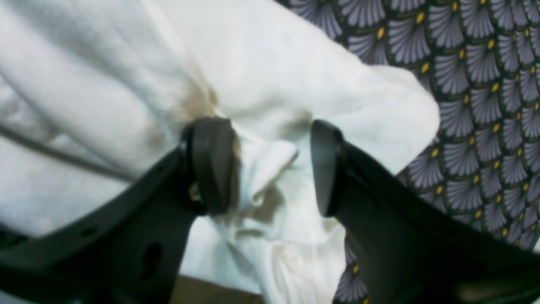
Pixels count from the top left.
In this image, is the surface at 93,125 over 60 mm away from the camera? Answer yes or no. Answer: Yes
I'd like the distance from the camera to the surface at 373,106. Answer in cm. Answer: It's 11.2 cm away.
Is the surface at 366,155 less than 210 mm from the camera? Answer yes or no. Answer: Yes
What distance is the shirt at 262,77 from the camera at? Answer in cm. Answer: Its depth is about 11.3 cm.
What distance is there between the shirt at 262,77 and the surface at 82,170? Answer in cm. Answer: Somewhere around 10.0 cm.
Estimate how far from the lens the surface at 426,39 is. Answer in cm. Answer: Maybe 13.8 cm.
